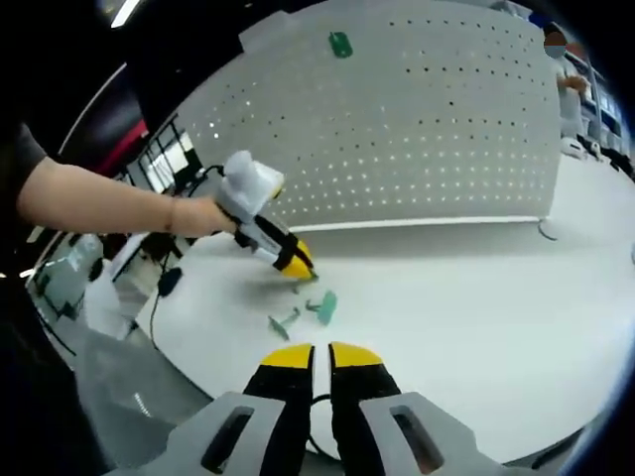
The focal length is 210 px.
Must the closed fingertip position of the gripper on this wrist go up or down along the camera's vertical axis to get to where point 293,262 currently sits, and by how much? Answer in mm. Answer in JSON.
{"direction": "up", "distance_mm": 31}

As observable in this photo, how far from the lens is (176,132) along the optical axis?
11.705 feet

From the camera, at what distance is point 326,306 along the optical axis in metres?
0.26

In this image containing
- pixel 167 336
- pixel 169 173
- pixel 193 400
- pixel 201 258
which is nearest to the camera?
pixel 193 400

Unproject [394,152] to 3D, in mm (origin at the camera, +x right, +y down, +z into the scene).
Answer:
(109, -140, 279)

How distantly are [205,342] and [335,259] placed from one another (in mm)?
262

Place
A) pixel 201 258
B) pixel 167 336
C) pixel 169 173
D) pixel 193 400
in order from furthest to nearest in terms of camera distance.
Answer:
pixel 169 173, pixel 201 258, pixel 167 336, pixel 193 400

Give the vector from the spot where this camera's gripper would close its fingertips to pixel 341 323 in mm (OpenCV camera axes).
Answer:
(14, 42, 121)

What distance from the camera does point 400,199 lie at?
33.0 centimetres

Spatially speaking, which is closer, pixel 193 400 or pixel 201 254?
pixel 193 400

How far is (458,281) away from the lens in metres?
0.23

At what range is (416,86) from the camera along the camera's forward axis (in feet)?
0.66

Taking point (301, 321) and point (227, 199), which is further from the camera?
point (301, 321)

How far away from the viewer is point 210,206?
0.25 m

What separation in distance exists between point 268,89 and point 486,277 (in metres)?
0.43

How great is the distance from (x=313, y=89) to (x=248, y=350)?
0.39 metres

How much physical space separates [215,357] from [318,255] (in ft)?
0.80

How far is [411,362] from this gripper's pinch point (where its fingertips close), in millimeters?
119

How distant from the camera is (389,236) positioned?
0.35 m

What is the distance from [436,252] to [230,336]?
33.8 centimetres

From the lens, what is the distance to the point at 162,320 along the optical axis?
1.170 feet

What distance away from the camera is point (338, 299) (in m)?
0.28

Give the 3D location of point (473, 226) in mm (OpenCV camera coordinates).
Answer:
(263, -33, 293)

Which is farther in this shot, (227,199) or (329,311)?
(329,311)

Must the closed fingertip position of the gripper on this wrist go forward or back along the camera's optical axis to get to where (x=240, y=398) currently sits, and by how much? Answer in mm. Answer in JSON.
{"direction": "back", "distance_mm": 75}

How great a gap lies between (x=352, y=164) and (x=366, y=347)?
0.27 metres

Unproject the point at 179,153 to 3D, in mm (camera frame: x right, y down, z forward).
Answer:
(-3452, -2245, 3886)
